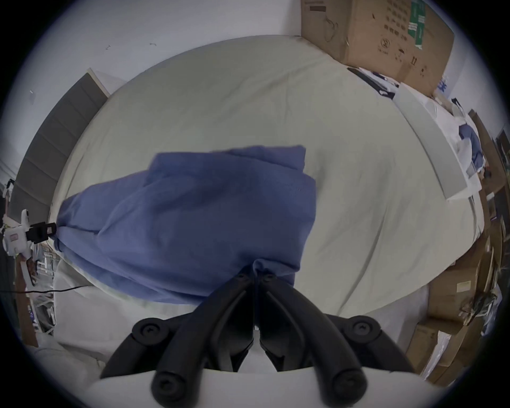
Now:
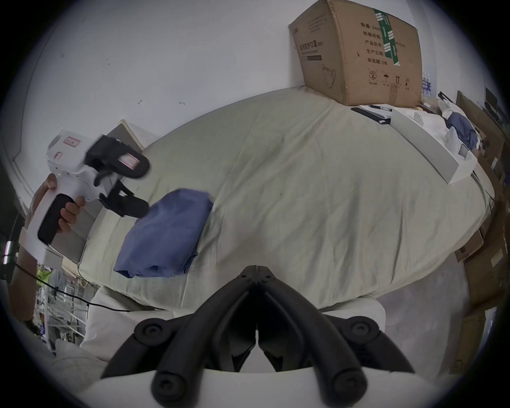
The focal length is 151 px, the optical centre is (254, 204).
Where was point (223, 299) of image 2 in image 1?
on the gripper
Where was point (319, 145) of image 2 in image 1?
[289, 97]
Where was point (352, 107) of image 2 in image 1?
[349, 68]
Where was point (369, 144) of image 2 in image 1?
[359, 112]
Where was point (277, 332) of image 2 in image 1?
on the gripper
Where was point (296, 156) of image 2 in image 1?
[250, 107]
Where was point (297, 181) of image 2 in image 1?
[239, 144]
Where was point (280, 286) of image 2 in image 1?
on the gripper
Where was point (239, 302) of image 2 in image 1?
on the gripper
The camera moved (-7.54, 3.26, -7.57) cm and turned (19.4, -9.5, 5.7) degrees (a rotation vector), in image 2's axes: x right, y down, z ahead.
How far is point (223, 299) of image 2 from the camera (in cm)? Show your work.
Match in image 1: it moves with the camera, so can't triangulate
Estimated depth ≈ 6.7 cm
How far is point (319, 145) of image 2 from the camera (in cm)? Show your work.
Match in image 1: (289, 97)
Lens distortion: too large to triangulate
Estimated depth ≈ 33.3 cm
